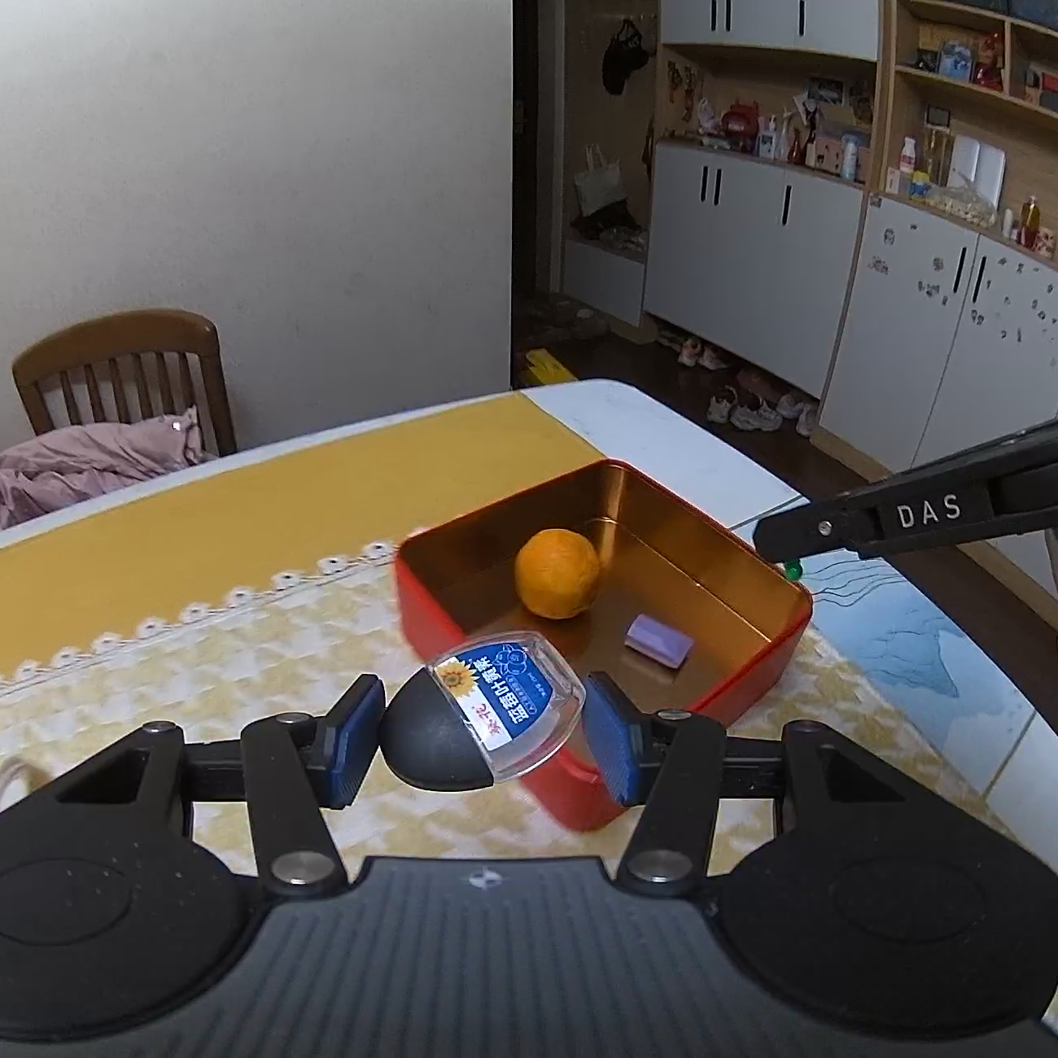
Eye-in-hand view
Does the orange at pixel <558, 572> have a width above 70 mm?
No.
How far should the yellow patterned cloth at pixel <204, 644> move left/right, up/down and forward/back, in the camera's frame, to reach where the small lilac block at pixel <660, 641> is? (in mm) Count right and up and forward as positive.
285, 8, -23
For the red tin at pixel <749, 676>, the stationary target, which direction must the yellow patterned cloth at pixel <204, 644> be moved horizontally in the image?
right
Thinking about the small lilac block at pixel <660, 641>, would the small container at pixel <481, 721> need to go farther away from the camera or closer to the camera to end up in the same spot?
farther
The small container at pixel <481, 721> is the target. Which way does the small lilac block at pixel <660, 641> have to move in the image to reach it, right or left?
left
Camera-relative depth: does the red tin at pixel <749, 676> move closer or farther to get to the small container at pixel <481, 721>?
closer
Toward which side of the frame must the orange at pixel <558, 572> be moved to get to the yellow patterned cloth at pixel <204, 644>? Say left or right.
left
Does the orange at pixel <558, 572> have to move farther from or closer to the camera to get to the small container at pixel <481, 721>?
closer
